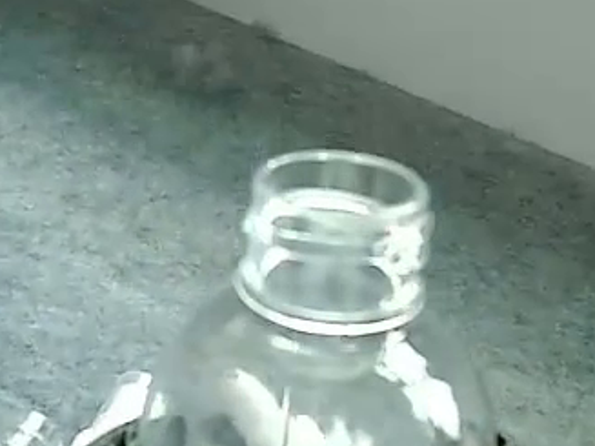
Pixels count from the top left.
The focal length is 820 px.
(1) What's the distance to pixel (435, 30) from the camera position? A rough figure will do. Tell me briefly.
Solution: Roughly 0.44m from the viewpoint.
(2) What's the distance to pixel (433, 190) from the camera position? A rough figure will do. Tell me briefly.
Solution: Roughly 0.38m from the viewpoint.
(3) What's the distance to pixel (304, 4) from the camera position? A rough figure will do. Tell me briefly.
Solution: Roughly 0.47m from the viewpoint.
(4) What's the distance to pixel (84, 361) from the camera position? A rough figure will do. Tell me briefly.
Solution: Roughly 0.25m from the viewpoint.
(5) What's the distance to pixel (484, 53) from the camera position? A rough figure will do. Tell me briefly.
Solution: Roughly 0.44m from the viewpoint.
(6) What's the distance to pixel (177, 195) from the camera position? A rough figure will do. Tell me briefly.
Solution: Roughly 0.33m from the viewpoint.
(7) Estimate the distance between the camera and pixel (20, 357). A rough figure will do. Tell me briefly.
Solution: That's 0.25m.
